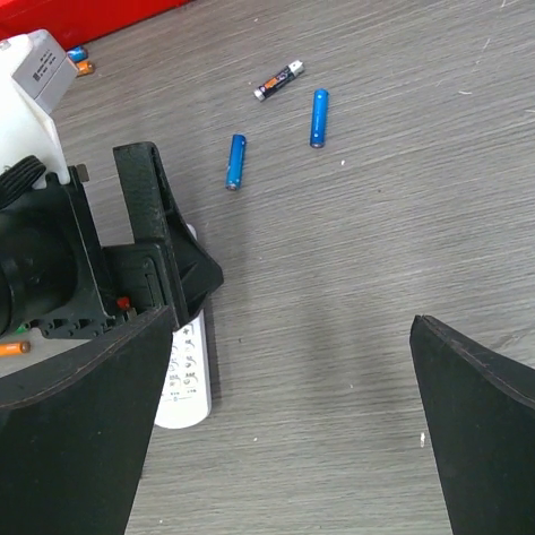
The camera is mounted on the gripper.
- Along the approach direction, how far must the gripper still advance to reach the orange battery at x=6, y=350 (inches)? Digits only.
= 3.9
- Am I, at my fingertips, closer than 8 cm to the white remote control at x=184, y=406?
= no
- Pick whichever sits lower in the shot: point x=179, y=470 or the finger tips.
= point x=179, y=470
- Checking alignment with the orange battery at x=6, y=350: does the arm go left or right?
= left
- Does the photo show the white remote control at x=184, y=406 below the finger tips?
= yes
